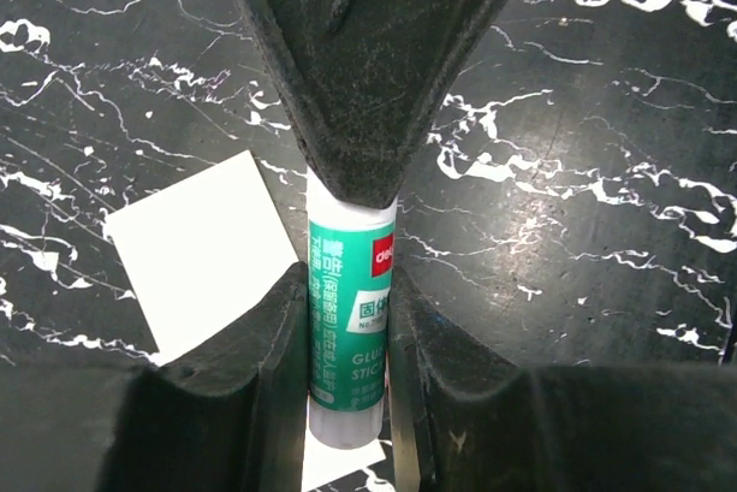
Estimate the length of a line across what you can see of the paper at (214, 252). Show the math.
Physical size ≈ 10.9 cm
Edge pixels: (134, 290), (280, 222)
Size in pixels = sqrt((280 - 134)^2 + (290 - 222)^2) = 161 px
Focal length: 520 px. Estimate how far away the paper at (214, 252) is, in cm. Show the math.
Distance = focal length * physical size / size in pixels = 520 * 10.9 / 161 = 35.2 cm
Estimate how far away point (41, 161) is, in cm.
35.7
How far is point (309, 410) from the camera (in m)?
0.13
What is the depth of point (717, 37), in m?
0.35
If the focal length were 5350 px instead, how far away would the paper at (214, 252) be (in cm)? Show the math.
Distance = focal length * physical size / size in pixels = 5350 * 10.9 / 161 = 362.2 cm
